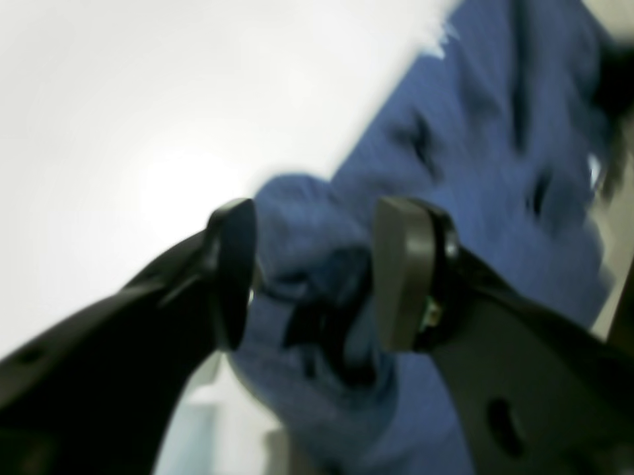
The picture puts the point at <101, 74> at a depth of 0.196 m.
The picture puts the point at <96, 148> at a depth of 0.189 m.
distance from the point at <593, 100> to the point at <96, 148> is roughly 0.386 m
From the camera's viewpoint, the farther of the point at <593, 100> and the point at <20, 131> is the point at <593, 100>.
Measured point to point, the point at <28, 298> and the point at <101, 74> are 0.121 m apart.
